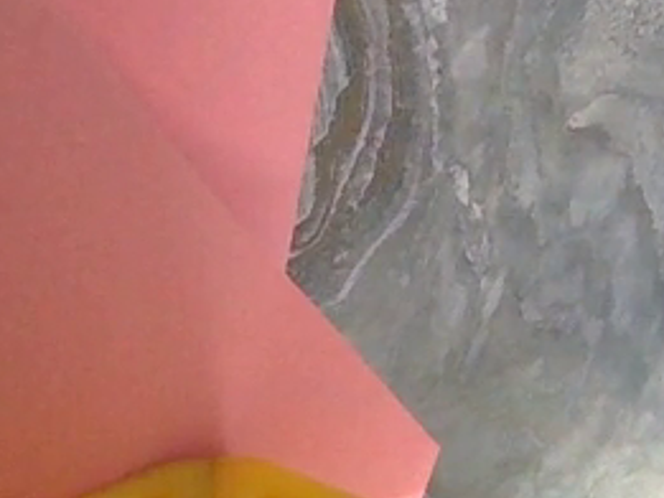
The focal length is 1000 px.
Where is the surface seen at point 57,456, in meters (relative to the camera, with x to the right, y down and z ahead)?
(-0.025, 0.019, 0.092)

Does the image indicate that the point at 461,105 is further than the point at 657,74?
No

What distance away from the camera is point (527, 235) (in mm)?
183

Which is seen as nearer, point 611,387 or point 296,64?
point 296,64

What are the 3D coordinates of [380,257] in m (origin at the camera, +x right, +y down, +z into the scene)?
(0.006, 0.001, 0.143)

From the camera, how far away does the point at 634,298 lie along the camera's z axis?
0.247 m

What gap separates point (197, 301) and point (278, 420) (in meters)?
0.021

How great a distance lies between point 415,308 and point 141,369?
7.0cm

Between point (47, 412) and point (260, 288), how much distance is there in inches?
1.01

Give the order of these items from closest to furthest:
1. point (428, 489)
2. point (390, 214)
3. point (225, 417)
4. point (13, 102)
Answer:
point (13, 102) < point (225, 417) < point (390, 214) < point (428, 489)

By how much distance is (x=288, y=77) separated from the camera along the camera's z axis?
112 millimetres

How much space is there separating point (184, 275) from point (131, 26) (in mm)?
25

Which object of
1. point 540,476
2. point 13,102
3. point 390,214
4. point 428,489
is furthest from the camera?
point 540,476

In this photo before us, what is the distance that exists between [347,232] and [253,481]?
0.175 ft

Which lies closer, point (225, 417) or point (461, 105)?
point (225, 417)

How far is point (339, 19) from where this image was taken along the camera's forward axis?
0.114 metres

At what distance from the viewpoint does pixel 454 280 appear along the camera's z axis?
0.165 meters

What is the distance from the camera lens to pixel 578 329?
8.80 inches

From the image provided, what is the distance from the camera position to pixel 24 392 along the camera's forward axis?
88 millimetres

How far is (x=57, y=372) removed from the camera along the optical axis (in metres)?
0.089

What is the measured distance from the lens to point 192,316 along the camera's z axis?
0.097 meters

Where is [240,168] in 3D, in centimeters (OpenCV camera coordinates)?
(-1.0, -0.9, 11.2)

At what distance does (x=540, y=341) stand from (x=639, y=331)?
2.55 inches
